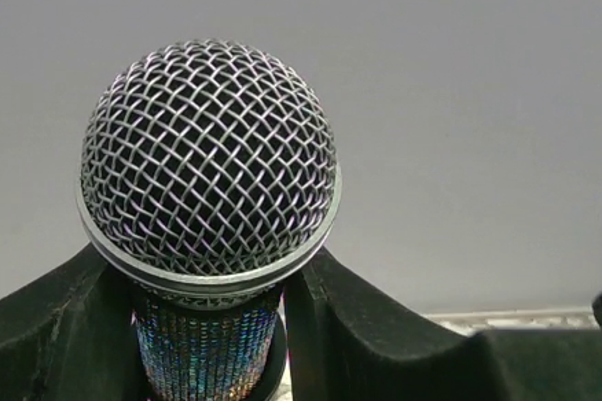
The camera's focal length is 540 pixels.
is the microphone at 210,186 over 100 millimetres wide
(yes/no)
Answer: no
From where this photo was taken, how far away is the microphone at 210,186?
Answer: Approximately 91 millimetres.
